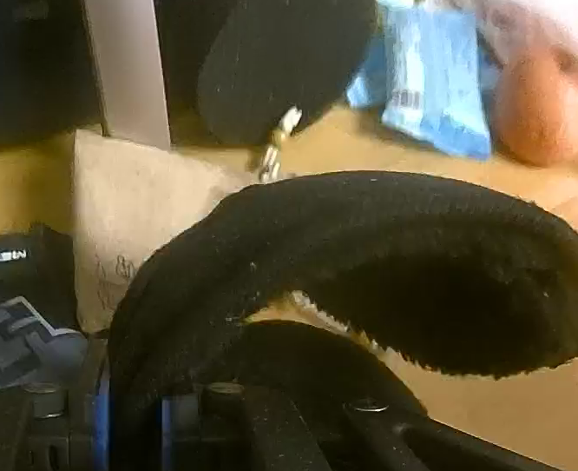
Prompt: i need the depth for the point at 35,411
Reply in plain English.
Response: The point at 35,411 sits 9 cm from the camera.

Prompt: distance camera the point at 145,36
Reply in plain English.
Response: From the viewpoint of this photo, the point at 145,36 is 28 cm away.

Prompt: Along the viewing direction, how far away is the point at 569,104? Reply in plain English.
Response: The point at 569,104 sits 38 cm from the camera.

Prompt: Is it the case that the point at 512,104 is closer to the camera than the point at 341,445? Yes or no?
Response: No.

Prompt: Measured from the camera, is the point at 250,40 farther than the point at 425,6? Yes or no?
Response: No.

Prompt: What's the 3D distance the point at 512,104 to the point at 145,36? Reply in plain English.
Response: The 3D distance between the point at 512,104 and the point at 145,36 comes to 24 cm.

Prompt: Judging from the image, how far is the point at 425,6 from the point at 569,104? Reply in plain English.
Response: A string stretched from the point at 425,6 to the point at 569,104 would measure 15 cm.

